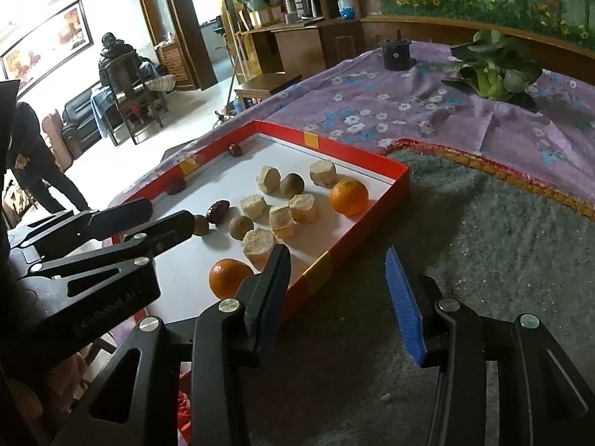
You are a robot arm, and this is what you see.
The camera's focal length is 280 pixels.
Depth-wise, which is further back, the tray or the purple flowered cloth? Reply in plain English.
When the tray and the purple flowered cloth are compared by camera distance, the farther is the purple flowered cloth.
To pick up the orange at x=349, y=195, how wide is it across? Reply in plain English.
In reality, the orange at x=349, y=195 is 3.4 cm wide.
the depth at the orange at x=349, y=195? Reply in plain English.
The scene depth at the orange at x=349, y=195 is 23.3 cm.
